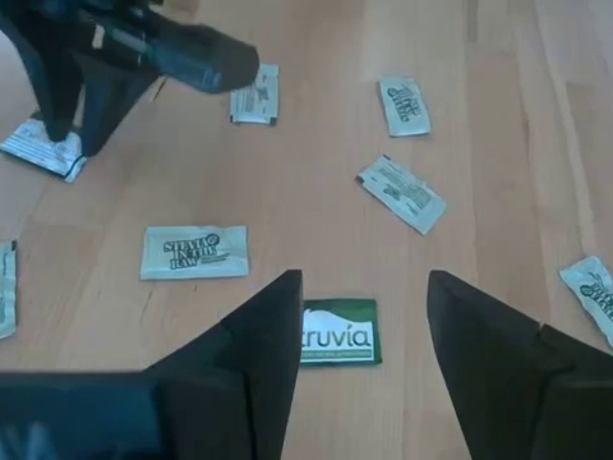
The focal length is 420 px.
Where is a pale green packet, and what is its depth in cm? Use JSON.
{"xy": [340, 320], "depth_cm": 24.4}
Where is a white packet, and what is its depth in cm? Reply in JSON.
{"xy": [189, 253], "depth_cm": 25.3}
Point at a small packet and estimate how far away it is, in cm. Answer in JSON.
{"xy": [586, 279], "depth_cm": 28.2}
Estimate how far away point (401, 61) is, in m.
0.357
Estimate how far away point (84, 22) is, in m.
0.235
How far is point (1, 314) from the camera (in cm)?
22.2
